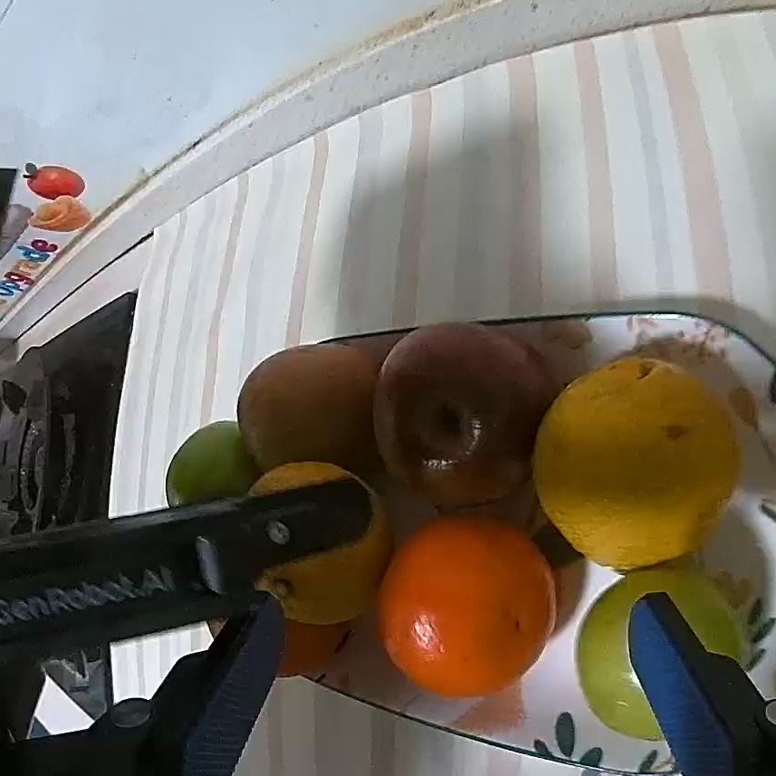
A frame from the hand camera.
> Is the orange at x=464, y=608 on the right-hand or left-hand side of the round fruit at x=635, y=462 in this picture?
Left.
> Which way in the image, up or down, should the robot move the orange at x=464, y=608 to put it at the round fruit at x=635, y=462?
Up.
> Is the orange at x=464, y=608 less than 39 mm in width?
No.
